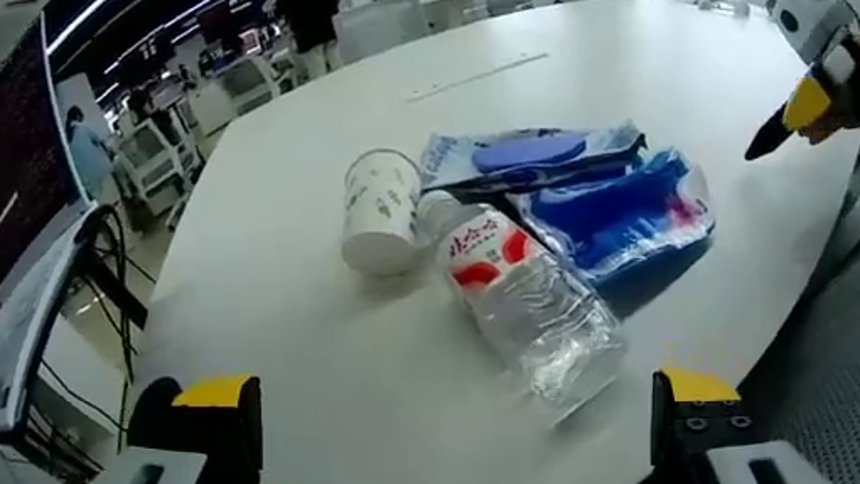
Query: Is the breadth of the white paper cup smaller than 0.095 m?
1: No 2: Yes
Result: 2: Yes
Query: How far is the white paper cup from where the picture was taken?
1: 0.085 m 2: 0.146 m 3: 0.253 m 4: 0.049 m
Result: 3: 0.253 m
